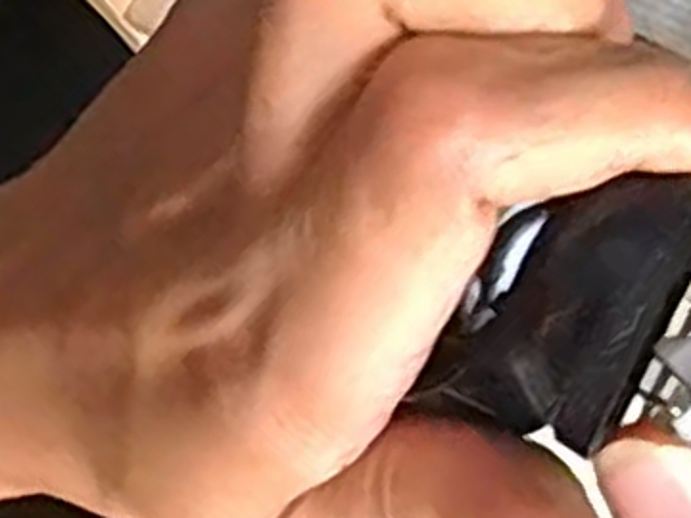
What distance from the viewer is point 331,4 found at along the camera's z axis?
0.135 m

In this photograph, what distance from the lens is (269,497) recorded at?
0.581ft

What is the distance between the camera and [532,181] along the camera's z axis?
13.9cm

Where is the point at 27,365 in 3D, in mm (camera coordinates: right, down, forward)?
(-50, 17, 206)

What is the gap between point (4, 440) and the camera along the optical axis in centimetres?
21.5

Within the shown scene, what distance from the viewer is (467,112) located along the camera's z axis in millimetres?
133

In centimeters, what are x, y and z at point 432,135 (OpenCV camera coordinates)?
(0.9, -1.3, 13.3)

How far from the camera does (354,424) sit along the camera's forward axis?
16.2 cm

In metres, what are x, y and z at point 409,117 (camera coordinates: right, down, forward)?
(0.007, -0.015, 0.133)

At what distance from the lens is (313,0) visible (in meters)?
0.135

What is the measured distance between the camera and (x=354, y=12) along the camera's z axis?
0.136m

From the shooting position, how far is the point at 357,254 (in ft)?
0.472

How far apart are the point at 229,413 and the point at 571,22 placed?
67mm
